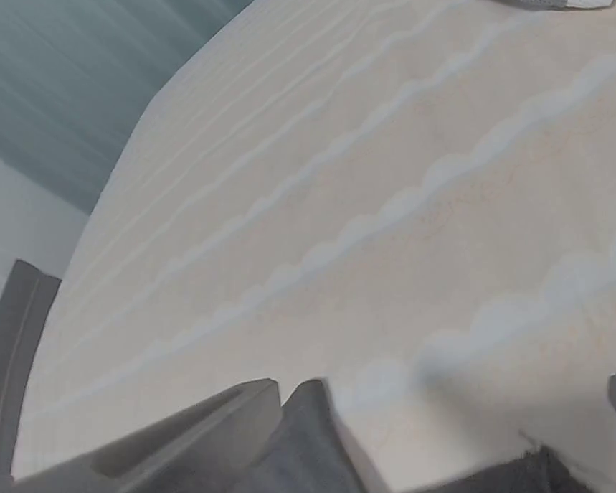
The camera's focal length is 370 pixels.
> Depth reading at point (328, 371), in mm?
It's about 166 mm away.
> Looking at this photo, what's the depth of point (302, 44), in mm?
About 411 mm from the camera.
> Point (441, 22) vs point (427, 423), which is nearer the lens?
Point (427, 423) sits closer.
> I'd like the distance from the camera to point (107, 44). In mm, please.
Its depth is about 1518 mm.
